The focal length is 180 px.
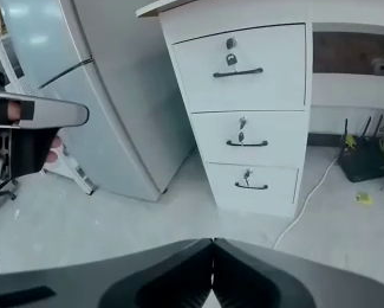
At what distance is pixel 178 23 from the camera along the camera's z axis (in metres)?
0.354

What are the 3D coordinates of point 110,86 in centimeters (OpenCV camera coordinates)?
(-28.7, -23.0, 58.7)

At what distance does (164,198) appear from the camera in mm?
908

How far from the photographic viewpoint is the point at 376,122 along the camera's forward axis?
60.8cm

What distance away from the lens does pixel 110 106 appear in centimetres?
59.6

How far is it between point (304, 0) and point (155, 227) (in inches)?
35.64

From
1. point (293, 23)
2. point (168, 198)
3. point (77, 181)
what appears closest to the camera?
point (293, 23)

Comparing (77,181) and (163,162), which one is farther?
(77,181)

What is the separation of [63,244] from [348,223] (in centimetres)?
136.6

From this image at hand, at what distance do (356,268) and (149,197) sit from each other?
89.1cm

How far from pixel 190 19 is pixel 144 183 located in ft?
2.128

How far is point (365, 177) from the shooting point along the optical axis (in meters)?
0.592

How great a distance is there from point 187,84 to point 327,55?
0.673m

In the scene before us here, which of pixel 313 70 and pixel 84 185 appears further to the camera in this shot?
pixel 84 185

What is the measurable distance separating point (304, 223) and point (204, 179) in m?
0.525

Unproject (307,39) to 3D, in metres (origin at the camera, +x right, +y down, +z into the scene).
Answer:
(0.219, -0.225, 0.269)

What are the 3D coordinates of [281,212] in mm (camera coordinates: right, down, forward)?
(346, 231, 625)

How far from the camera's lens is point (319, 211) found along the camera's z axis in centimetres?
58.9

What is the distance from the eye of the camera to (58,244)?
0.840 metres

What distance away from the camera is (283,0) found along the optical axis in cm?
24.4

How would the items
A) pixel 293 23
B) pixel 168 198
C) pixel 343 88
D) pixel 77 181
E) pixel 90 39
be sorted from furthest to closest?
pixel 77 181, pixel 168 198, pixel 343 88, pixel 90 39, pixel 293 23

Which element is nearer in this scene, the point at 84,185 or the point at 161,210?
the point at 161,210

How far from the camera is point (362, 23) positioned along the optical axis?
0.202 metres
